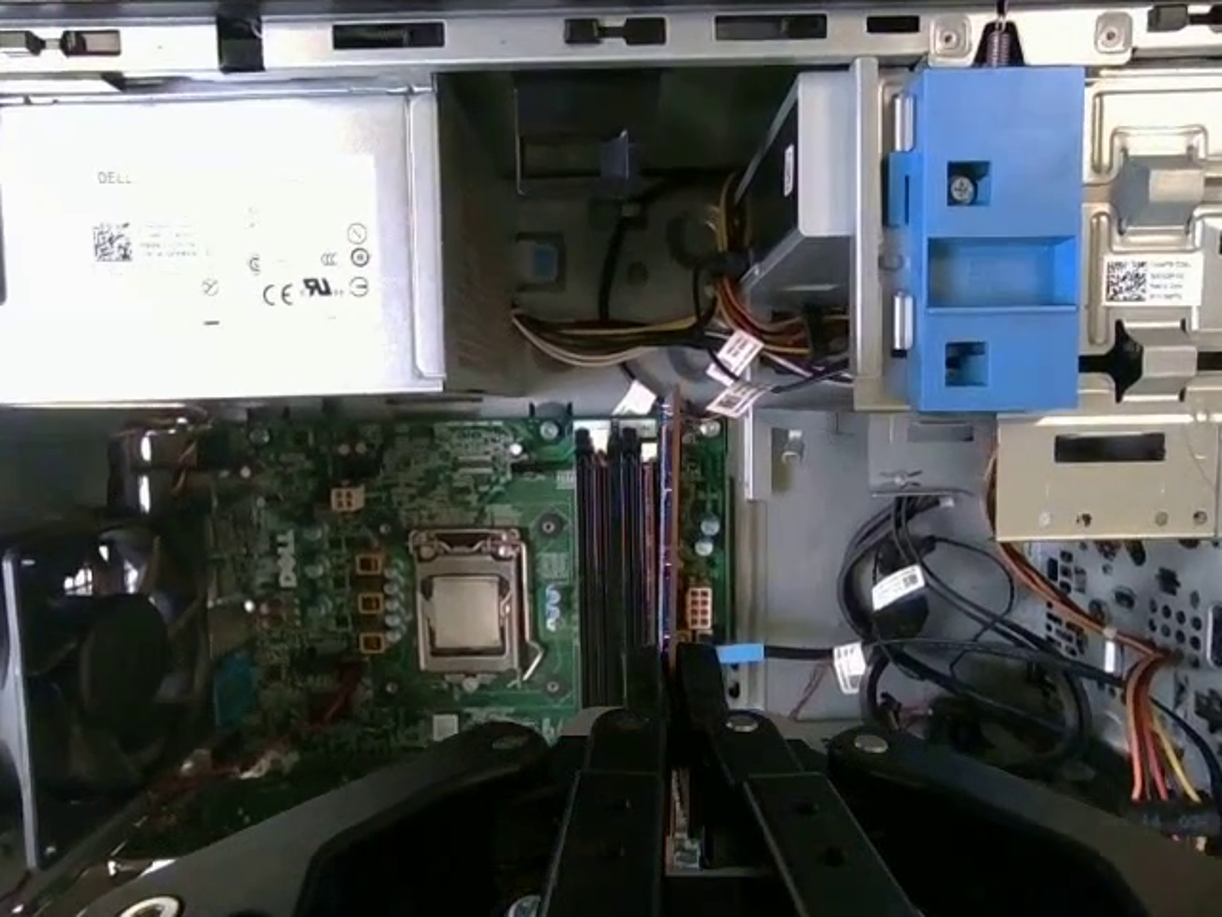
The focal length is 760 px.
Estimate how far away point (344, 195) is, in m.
0.19
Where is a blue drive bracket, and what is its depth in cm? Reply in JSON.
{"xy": [986, 180], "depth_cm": 18.2}
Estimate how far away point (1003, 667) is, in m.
0.36
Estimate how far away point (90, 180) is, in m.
0.19
